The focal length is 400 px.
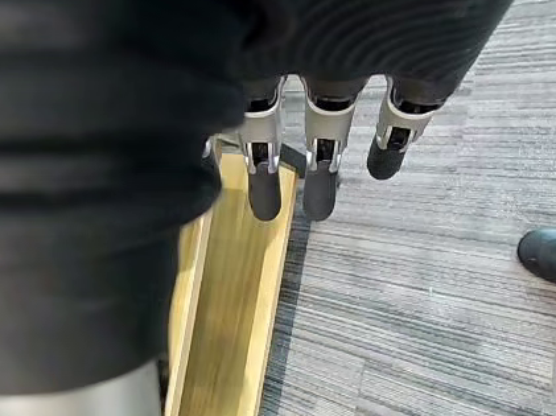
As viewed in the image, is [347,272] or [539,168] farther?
[347,272]

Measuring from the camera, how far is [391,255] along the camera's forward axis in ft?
2.007

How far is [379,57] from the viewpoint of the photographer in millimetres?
74

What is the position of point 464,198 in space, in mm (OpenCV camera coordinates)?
(268, -13, 565)

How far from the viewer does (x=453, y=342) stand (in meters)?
0.546

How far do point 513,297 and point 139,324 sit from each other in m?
0.577

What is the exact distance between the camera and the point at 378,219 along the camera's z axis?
2.073 ft

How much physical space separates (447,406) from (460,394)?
0.026 meters

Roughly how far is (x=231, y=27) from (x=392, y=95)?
7.7cm

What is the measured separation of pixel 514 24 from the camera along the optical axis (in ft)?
1.827

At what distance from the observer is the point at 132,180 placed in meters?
0.049

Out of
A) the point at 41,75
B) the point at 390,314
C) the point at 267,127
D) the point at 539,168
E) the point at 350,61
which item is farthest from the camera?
the point at 390,314

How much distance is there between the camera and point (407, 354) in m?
0.578

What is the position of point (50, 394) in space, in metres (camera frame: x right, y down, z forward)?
(-0.028, 0.023, 0.049)

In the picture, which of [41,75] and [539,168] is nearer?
[41,75]

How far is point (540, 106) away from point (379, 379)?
0.450 metres

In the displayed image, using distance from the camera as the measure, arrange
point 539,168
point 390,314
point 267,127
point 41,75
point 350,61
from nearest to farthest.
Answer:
point 41,75 → point 350,61 → point 267,127 → point 539,168 → point 390,314

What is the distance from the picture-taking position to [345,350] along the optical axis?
2.080 feet

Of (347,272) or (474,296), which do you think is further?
(347,272)

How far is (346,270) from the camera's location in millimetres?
651

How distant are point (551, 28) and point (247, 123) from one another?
0.592 meters

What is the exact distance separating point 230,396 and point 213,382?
0.129ft

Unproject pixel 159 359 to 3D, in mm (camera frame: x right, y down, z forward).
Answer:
(-18, 23, 60)
